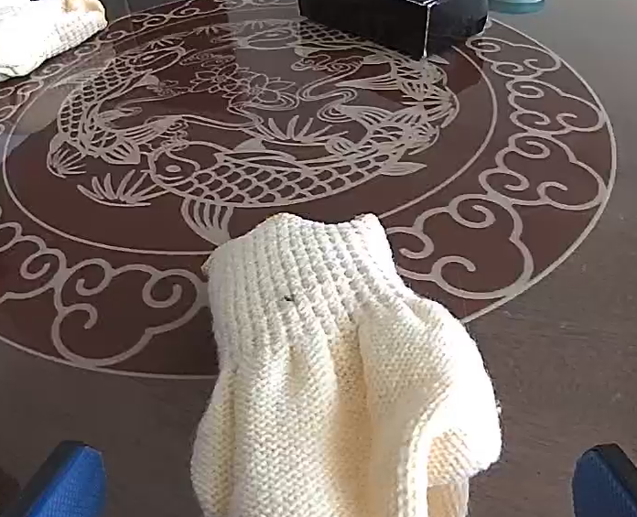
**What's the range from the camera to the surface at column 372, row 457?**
98mm.

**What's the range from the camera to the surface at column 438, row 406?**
95mm.

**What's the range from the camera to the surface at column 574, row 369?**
148mm.

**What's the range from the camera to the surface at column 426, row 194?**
207mm.

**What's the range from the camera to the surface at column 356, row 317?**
122mm.

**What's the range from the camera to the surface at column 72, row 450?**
98mm.

